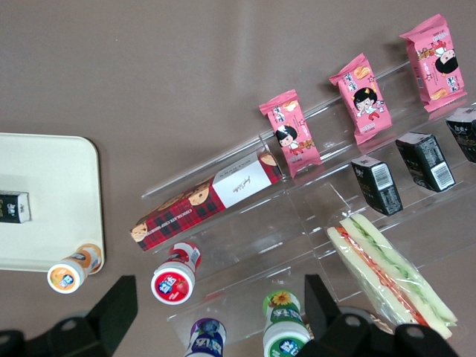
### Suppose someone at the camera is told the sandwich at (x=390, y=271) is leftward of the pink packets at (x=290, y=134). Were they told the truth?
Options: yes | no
no

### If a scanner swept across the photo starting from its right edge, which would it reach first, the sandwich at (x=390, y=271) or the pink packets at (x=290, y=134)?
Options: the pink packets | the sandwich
the sandwich

